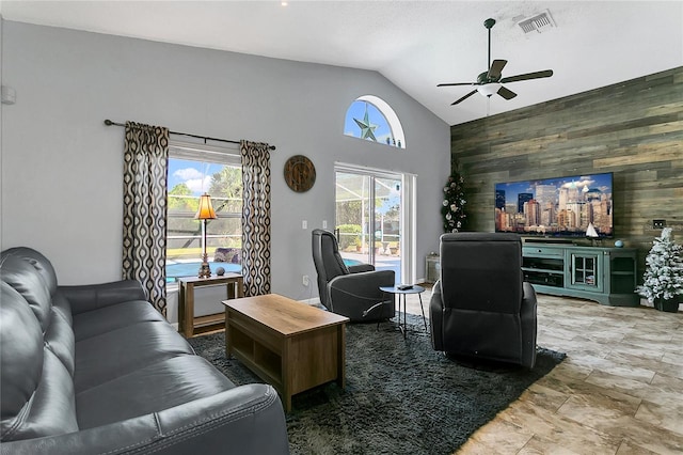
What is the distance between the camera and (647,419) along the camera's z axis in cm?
202

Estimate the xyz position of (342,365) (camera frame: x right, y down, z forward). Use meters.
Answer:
(0.00, 0.94, 2.33)

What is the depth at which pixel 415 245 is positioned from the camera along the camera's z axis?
6.27 metres

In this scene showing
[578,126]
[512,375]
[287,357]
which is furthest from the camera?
[578,126]

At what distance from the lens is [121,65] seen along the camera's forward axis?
3328mm

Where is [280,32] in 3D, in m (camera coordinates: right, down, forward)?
(-0.66, -2.10, 3.67)

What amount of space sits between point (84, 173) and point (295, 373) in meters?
2.74

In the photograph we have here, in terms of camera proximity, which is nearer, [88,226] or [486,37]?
[88,226]

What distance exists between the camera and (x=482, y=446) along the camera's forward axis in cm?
176

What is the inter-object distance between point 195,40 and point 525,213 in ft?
18.1

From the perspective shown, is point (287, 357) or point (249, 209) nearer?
point (287, 357)

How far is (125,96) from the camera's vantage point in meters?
3.36

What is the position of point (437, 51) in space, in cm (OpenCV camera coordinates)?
(134, -247, 480)

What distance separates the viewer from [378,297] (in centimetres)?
383

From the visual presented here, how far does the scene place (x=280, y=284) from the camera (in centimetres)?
442

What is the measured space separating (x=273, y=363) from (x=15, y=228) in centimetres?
249

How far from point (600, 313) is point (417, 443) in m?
3.94

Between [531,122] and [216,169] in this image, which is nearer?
[216,169]

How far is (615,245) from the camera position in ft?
16.1

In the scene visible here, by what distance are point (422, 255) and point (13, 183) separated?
5611mm

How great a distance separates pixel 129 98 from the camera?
338cm

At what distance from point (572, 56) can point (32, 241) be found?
6.46 metres

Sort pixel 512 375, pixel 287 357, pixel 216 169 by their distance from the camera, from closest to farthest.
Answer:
pixel 287 357, pixel 512 375, pixel 216 169
